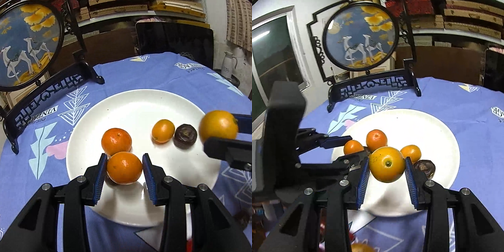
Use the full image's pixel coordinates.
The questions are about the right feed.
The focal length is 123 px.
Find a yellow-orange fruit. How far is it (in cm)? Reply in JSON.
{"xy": [387, 168], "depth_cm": 10.2}
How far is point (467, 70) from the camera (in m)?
0.81
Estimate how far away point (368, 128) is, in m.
0.31
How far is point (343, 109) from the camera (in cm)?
45.9
